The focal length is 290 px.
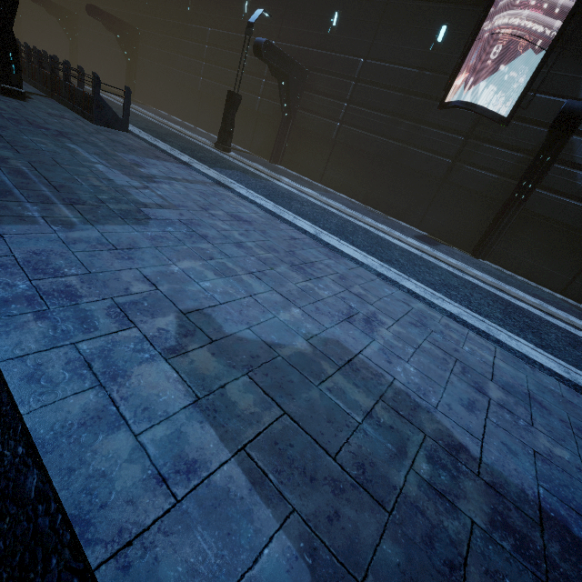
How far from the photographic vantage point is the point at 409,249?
8742 mm

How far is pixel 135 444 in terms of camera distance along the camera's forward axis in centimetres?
153

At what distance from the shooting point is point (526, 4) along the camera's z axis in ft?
33.8

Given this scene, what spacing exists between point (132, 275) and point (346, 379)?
7.33ft

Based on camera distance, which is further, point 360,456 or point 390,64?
point 390,64

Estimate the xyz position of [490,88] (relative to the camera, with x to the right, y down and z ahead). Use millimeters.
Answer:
(7749, -7855, 11297)

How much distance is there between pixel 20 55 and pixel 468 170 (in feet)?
61.6

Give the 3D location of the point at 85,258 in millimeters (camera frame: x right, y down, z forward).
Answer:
(-1971, -310, 2797)

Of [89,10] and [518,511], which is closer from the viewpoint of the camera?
[518,511]

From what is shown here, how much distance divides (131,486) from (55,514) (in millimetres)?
311

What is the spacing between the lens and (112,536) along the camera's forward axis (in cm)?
120

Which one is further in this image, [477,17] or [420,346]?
[477,17]

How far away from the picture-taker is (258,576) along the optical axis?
1.25 meters

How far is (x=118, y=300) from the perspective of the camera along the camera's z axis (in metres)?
2.45

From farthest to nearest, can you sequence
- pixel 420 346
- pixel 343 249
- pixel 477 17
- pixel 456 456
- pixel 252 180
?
pixel 477 17
pixel 252 180
pixel 343 249
pixel 420 346
pixel 456 456

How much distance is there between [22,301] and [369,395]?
276 centimetres

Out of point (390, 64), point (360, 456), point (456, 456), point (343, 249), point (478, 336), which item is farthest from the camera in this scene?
point (390, 64)

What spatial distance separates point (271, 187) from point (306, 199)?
4.31 feet

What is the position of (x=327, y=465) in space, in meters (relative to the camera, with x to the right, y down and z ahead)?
(0.23, 1.08, 1.80)

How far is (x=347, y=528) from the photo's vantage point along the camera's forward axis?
5.02 feet

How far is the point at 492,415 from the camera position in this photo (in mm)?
2855

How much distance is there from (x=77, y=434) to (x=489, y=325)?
5948 mm

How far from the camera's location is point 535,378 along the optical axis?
12.8ft
